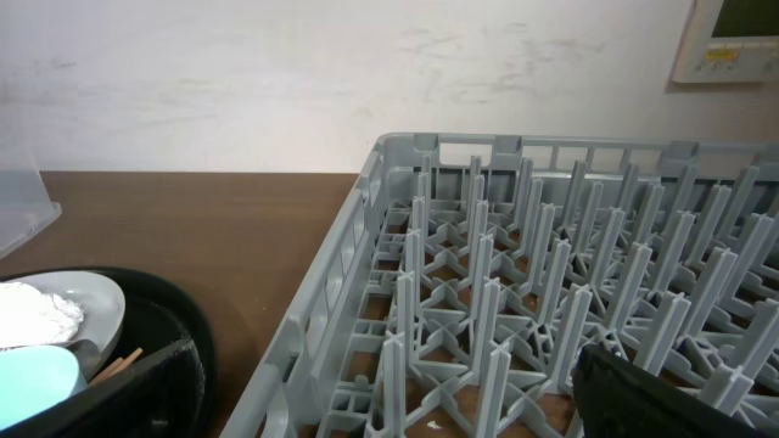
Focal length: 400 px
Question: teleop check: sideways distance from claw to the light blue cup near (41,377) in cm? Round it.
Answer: 18 centimetres to the left to line up with the light blue cup near (41,377).

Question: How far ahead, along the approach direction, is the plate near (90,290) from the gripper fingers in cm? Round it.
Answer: 23 centimetres or so.

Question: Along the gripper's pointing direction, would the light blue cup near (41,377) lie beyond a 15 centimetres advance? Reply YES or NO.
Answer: NO

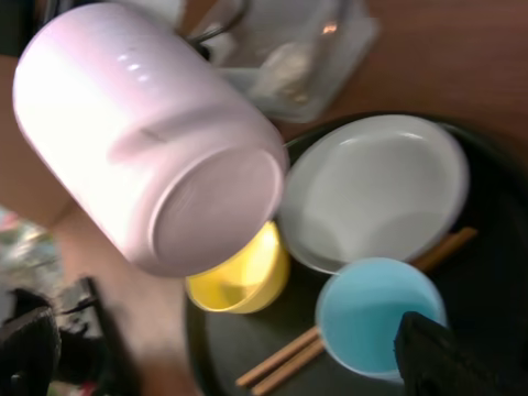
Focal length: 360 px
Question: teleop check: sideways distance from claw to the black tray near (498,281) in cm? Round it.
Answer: 20 centimetres to the right to line up with the black tray near (498,281).

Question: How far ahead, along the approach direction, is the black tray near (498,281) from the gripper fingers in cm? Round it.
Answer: 14 centimetres or so.

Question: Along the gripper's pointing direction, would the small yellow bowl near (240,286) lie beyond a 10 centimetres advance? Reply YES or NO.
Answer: YES

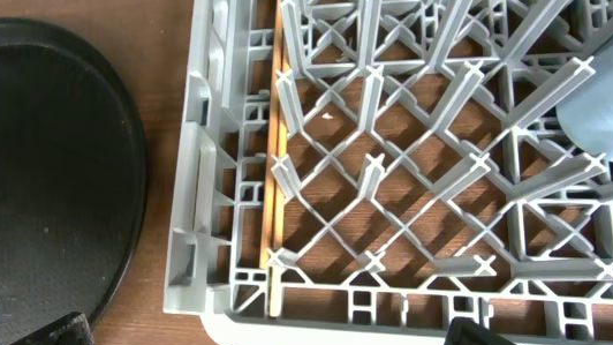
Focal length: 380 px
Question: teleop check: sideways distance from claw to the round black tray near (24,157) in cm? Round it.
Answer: 23 centimetres to the left to line up with the round black tray near (24,157).

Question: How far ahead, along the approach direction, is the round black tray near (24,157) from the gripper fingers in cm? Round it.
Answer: 27 centimetres or so.

